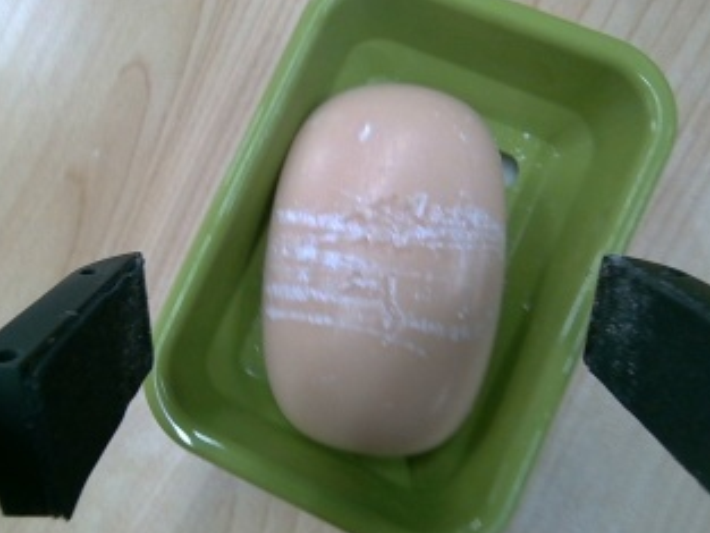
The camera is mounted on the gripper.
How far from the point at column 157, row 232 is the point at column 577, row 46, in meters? 0.128 m
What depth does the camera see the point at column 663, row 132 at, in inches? 4.6 in
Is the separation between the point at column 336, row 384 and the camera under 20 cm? yes
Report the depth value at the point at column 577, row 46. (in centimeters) 12.1 cm
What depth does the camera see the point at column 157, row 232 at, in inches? 6.1 in
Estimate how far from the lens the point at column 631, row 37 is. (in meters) 0.155 m
